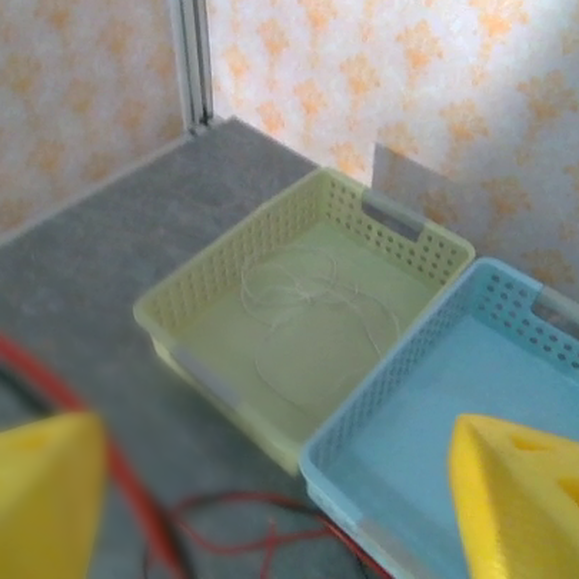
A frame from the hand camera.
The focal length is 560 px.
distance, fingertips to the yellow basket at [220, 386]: 15.1 in
